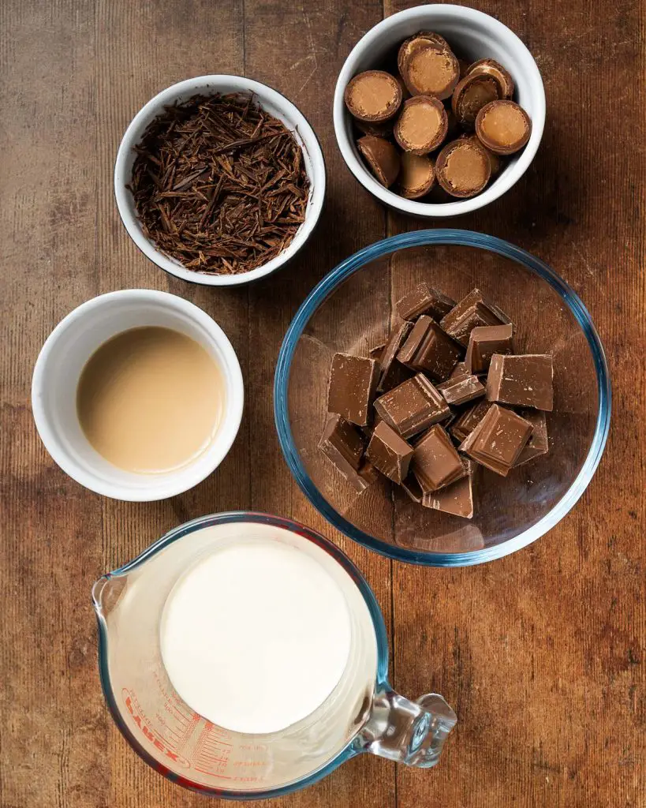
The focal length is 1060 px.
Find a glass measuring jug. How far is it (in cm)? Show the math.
Pixel: (240, 751)
Opposite edges: (95, 609), (441, 748)
Span in the image = sqrt((441 - 95)**2 + (748 - 609)**2) = 373 px
Actual span ~ 14.6 cm
Distance = focal length * actual span / span in the image = 1060 * 14.6 / 373 = 41.5 cm
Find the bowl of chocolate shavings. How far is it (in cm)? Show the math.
Pixel: (219, 180)
Opposite edges: (120, 149), (319, 211)
Span in the image = sqrt((319 - 120)**2 + (211 - 149)**2) = 208 px
Actual span ~ 8.9 cm
Distance = focal length * actual span / span in the image = 1060 * 8.9 / 208 = 45.4 cm
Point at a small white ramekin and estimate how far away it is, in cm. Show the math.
Pixel: (266, 104)
Opposite edges: (116, 203), (316, 141)
Span in the image = sqrt((316 - 116)**2 + (203 - 141)**2) = 209 px
Actual span ~ 8.8 cm
Distance = focal length * actual span / span in the image = 1060 * 8.8 / 209 = 44.6 cm
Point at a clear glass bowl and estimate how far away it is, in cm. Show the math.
Pixel: (368, 327)
Opposite edges: (351, 256), (540, 535)
Span in the image = sqrt((540 - 351)**2 + (535 - 256)**2) = 337 px
Actual span ~ 14.4 cm
Distance = focal length * actual span / span in the image = 1060 * 14.4 / 337 = 45.3 cm
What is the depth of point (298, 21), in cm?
47.1
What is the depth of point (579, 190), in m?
0.473
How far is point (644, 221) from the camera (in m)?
0.473
